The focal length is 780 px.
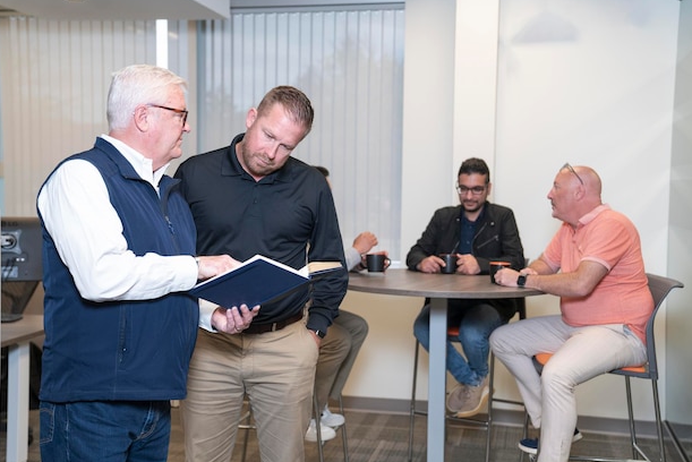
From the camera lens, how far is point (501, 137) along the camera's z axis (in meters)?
4.54

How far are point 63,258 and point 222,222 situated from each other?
2.39ft

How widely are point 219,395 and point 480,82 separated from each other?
2690 millimetres

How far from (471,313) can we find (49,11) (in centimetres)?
288

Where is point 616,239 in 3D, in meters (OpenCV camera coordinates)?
(1.11, 0.03, 3.18)

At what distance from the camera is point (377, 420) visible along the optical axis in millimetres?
4672

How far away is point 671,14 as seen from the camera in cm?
430

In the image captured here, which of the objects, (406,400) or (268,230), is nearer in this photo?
(268,230)

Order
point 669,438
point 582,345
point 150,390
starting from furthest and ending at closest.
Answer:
point 669,438
point 582,345
point 150,390

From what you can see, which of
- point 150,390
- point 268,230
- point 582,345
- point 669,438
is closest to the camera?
point 150,390

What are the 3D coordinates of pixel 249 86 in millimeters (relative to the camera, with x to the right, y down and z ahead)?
(-620, -929, 4995)

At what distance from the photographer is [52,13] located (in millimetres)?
4414

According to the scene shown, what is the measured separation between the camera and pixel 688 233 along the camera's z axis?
3.81 m

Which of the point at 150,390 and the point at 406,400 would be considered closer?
the point at 150,390

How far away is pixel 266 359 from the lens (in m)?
2.41

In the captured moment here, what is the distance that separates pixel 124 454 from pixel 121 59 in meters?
3.77

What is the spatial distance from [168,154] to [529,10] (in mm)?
3168

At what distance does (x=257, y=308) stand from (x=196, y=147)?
10.2ft

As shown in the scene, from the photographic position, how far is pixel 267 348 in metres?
2.40

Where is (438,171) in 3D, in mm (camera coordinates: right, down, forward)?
(557, -357, 4657)

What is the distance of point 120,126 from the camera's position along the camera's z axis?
1820 mm

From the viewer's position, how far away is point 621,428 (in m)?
4.46

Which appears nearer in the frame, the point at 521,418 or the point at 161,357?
the point at 161,357
